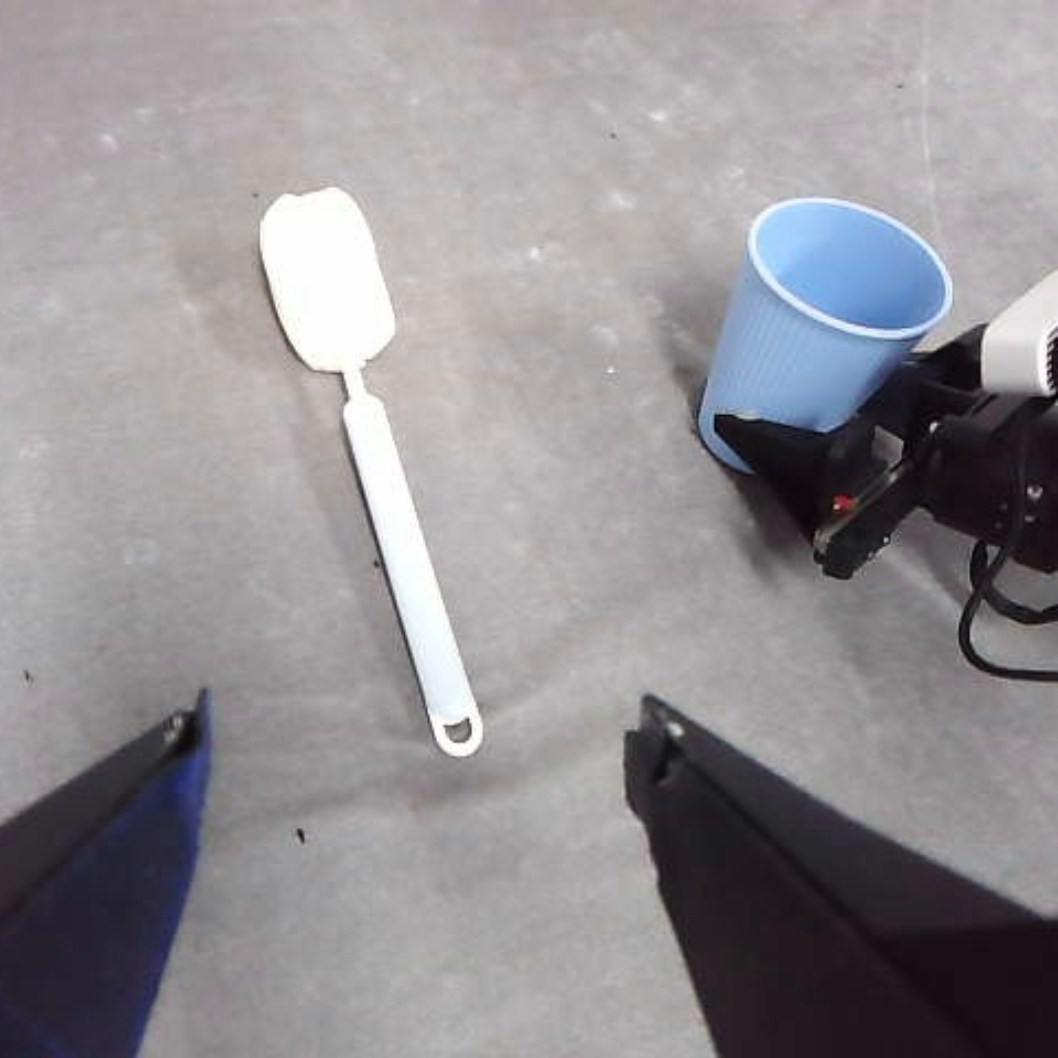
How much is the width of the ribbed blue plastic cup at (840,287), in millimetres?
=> Around 73 millimetres, I'd say.
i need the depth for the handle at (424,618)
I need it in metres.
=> It's about 0.406 metres away.
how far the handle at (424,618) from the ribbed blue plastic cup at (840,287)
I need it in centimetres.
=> Straight line: 23.8 centimetres.
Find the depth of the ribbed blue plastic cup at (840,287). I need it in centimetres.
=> Looks like 44.7 centimetres.
